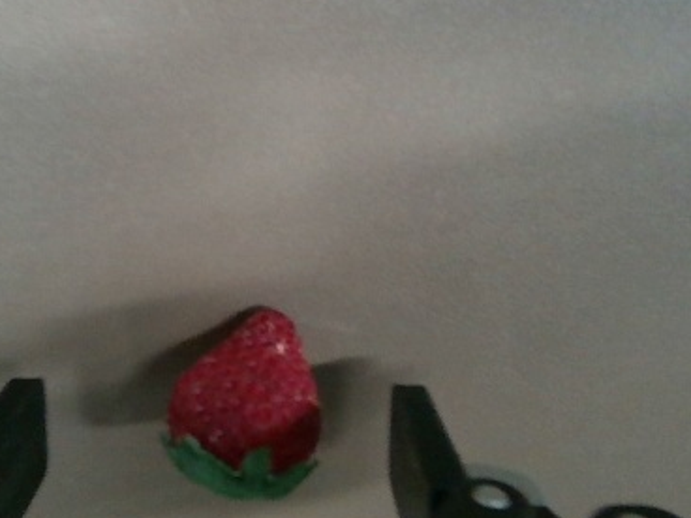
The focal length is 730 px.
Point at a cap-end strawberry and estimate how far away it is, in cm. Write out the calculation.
Pixel: (254, 481)
Edge pixels: (173, 461), (299, 482)
Size in the image = √((299 - 173)² + (482 - 461)²) = 128 px
Physical size ≈ 2.6 cm
Depth = focal length × physical size / size in the image = 730 × 2.6 / 128 = 14.8 cm
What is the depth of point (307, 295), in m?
0.158
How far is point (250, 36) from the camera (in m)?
0.144
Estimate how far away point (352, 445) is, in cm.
16.8
